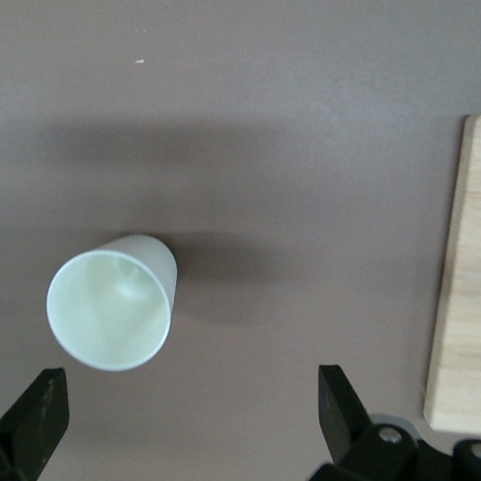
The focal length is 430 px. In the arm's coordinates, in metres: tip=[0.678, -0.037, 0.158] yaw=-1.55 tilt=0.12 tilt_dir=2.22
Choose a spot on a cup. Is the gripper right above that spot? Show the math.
Cup: at (111, 294)
Spot straight below the gripper: (224, 257)
Offset right in the picture ≈ -0.084 m
Offset up in the picture ≈ -0.024 m
Picture right, in the arm's axes = (cos(yaw), sin(yaw)) = (cos(-1.55), sin(-1.55)) = (0.021, -1.000)
Picture up, in the arm's axes = (-sin(yaw), cos(yaw)) = (1.000, 0.021)
Move = offset right · picture right + offset up · picture up = -0.084 · (0.021, -1.000) + (-0.024) · (1.000, 0.021) = (-0.026, 0.083) m
New position = tip + move = (0.678, -0.037) + (-0.026, 0.083) = (0.652, 0.046) m
Distance to move = √((-0.026)² + 0.083²) = 0.087 m
Lined up (within 0.02 m)? 0.087 ≥ 0.02, so no
